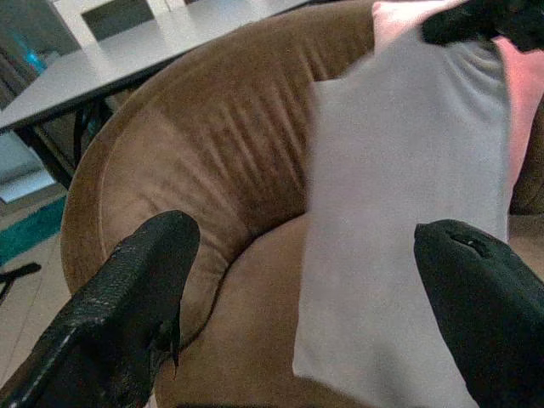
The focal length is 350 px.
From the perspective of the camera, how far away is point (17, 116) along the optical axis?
2.541 ft

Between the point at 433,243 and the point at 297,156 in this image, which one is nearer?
the point at 433,243

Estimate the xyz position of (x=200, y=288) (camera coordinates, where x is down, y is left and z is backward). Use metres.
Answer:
(0.151, 0.140, -0.625)

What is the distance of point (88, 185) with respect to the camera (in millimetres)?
553

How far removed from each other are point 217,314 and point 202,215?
0.184 meters

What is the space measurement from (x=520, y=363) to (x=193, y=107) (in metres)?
0.648

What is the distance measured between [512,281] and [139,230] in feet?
0.261

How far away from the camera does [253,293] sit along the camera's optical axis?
2.097ft

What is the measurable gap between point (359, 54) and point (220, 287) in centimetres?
52.0

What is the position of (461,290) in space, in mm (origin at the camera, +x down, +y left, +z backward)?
(19, -41, -78)

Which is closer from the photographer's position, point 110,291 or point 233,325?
point 110,291

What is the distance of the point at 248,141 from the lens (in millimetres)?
668

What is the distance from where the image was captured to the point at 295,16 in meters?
0.674

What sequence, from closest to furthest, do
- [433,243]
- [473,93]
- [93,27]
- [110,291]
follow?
[110,291] < [433,243] < [473,93] < [93,27]

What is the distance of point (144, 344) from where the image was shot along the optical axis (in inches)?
2.72

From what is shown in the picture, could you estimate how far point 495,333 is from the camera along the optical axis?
0.068m

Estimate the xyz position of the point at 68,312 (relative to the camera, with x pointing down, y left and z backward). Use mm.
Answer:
(19, 37, -61)

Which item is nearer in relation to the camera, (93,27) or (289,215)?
(289,215)

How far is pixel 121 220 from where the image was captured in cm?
53.5

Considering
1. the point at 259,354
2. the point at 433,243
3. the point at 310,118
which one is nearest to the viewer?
the point at 433,243

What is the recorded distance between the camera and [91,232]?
0.517 m

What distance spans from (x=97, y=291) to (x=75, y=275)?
52.1cm

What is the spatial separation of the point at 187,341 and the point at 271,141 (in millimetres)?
397
